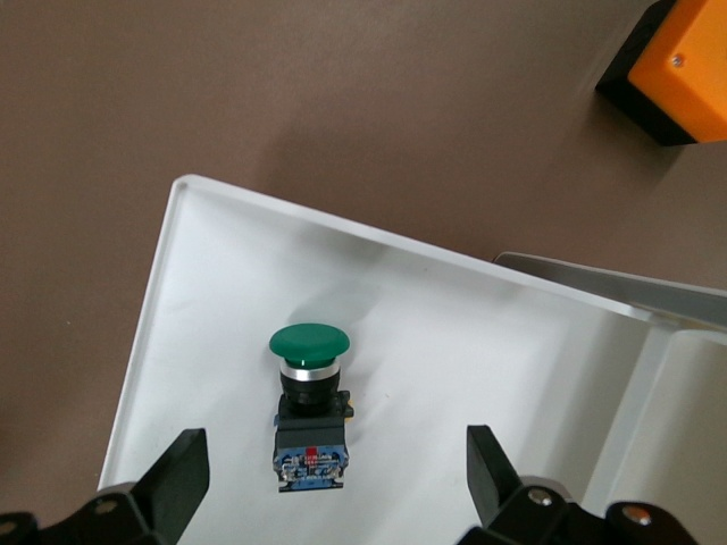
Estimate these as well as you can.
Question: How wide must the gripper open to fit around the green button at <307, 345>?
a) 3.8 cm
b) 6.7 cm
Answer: a

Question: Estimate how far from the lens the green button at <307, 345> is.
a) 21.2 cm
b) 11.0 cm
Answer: a

